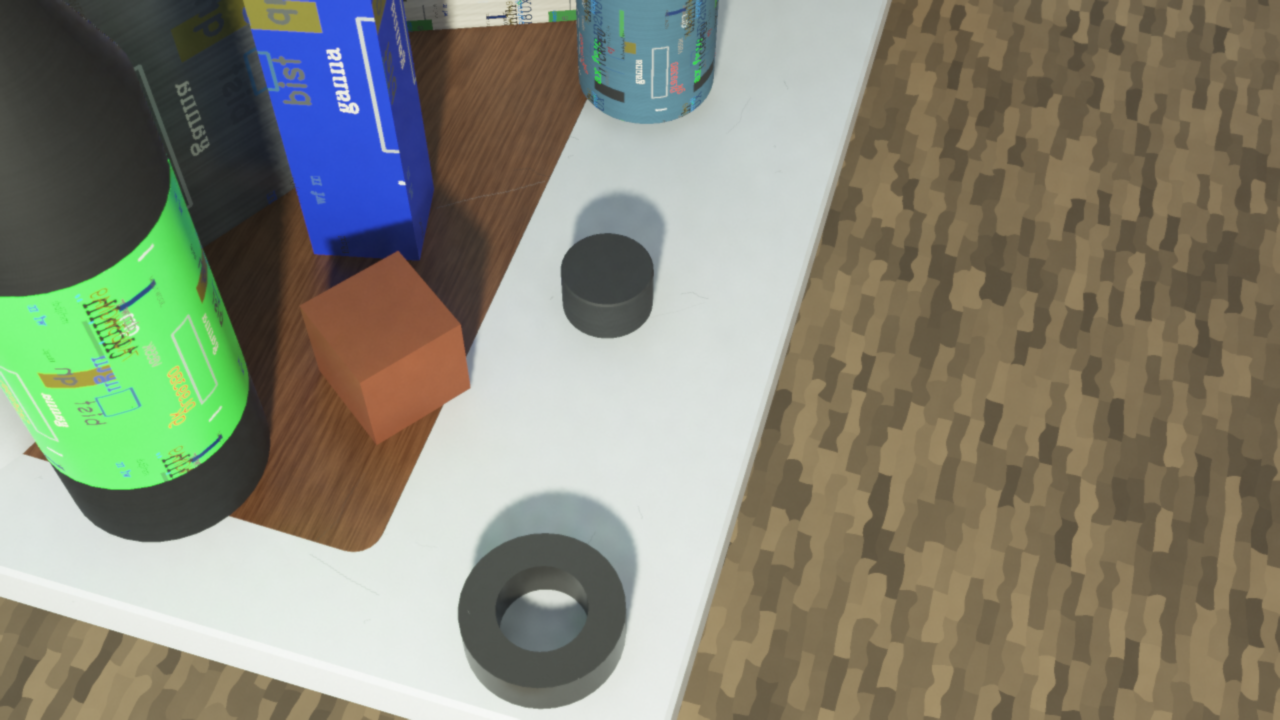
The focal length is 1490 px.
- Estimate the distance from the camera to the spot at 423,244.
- 62.5 cm
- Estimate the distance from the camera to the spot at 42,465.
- 56.5 cm
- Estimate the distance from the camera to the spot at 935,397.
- 146.8 cm
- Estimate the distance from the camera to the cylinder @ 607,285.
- 58.5 cm
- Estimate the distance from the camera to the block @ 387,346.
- 54.3 cm
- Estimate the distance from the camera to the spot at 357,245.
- 61.4 cm
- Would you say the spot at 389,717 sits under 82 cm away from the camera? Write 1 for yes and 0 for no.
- 0
